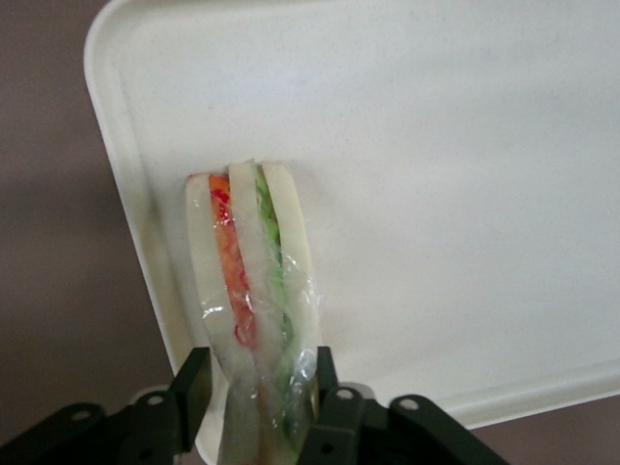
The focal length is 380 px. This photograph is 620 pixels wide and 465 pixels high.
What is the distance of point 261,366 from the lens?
13.8cm

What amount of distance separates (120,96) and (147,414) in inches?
5.37

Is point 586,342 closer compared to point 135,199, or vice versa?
point 135,199

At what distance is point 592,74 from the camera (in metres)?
0.201

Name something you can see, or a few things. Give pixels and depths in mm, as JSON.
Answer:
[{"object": "sandwich", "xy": [254, 320], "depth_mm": 144}]

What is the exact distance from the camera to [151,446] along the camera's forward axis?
0.086 meters

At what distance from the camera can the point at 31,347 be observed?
7.94 inches

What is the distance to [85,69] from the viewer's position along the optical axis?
0.547 feet

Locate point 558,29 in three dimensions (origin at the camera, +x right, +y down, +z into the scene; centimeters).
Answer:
(12.7, -10.3, 19.2)

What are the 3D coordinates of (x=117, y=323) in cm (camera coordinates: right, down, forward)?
(-10.4, 4.9, 20.5)

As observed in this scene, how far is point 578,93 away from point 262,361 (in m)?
0.213

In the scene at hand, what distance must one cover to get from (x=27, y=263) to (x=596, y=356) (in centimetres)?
34.9

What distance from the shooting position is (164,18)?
0.169 m

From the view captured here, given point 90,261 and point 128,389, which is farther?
point 128,389

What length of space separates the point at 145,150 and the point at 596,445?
14.35 inches

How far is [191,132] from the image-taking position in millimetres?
182

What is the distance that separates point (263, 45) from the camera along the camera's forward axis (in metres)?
0.177

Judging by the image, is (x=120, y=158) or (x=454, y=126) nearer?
(x=120, y=158)
